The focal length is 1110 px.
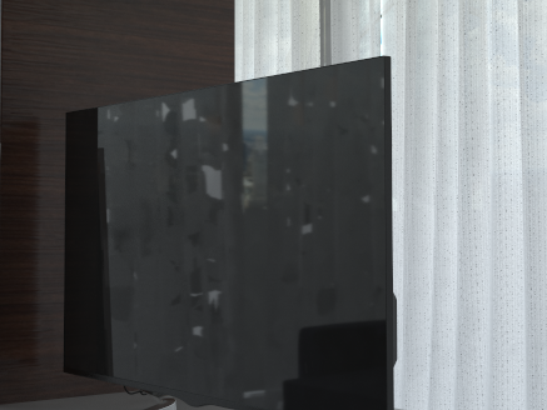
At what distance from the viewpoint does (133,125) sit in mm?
2711

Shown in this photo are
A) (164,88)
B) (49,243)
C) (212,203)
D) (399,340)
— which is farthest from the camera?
(399,340)

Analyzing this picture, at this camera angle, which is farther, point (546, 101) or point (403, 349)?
point (403, 349)

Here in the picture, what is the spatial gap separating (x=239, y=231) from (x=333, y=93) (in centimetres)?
40

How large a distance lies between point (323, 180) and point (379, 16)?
1949mm

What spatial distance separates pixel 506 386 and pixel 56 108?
1645mm

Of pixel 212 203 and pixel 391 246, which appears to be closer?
pixel 391 246

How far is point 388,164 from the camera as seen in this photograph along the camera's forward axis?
2.02 meters

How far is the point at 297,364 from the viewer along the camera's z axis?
2209 millimetres

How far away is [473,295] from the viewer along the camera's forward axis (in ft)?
11.9

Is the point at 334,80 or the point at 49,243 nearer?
the point at 334,80

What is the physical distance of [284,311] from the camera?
224 cm

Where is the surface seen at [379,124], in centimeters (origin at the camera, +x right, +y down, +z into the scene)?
(19, -15, 203)

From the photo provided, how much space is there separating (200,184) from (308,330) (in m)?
0.48

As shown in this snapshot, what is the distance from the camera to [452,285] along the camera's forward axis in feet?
12.3

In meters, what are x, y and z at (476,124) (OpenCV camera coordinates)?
(0.66, -0.26, 3.62)

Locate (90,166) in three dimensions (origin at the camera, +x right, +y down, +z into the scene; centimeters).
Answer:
(-48, -10, 287)

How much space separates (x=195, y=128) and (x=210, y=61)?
3.11ft

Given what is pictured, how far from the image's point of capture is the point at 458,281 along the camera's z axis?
3.63 m

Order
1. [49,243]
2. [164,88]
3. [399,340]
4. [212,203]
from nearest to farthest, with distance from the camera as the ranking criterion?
[212,203] < [49,243] < [164,88] < [399,340]

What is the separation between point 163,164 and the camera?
2.60 metres

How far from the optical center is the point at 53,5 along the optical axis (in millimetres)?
3070

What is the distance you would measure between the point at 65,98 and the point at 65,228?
0.38 m
